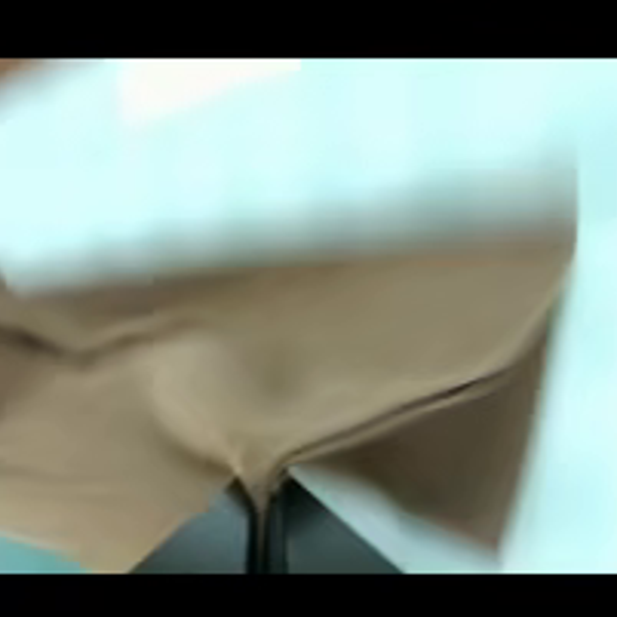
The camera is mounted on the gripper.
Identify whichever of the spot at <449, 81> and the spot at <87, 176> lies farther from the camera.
the spot at <87, 176>
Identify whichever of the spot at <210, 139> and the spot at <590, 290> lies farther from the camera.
the spot at <210, 139>
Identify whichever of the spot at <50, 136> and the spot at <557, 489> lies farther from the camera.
the spot at <50, 136>
